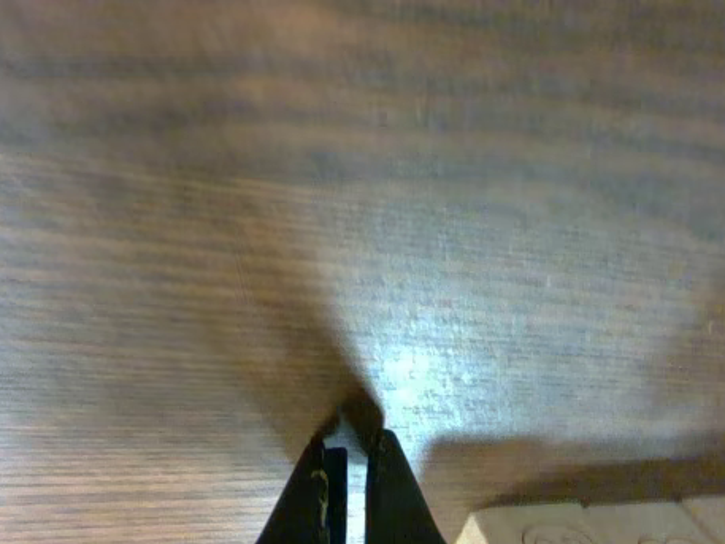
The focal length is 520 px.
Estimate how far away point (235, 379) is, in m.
0.085
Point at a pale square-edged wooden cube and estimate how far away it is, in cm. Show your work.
Position in the image: (543, 538)
Edges: (468, 536), (602, 536)
Apparent size = 602 - 468 = 134 px
Real size ≈ 3.2 cm
Distance from the camera = focal length · real size / apparent size = 520 · 3.2 / 134 = 12.4 cm
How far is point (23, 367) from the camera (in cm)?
7.6
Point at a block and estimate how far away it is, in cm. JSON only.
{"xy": [655, 538], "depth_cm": 12.1}
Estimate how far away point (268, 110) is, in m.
0.066
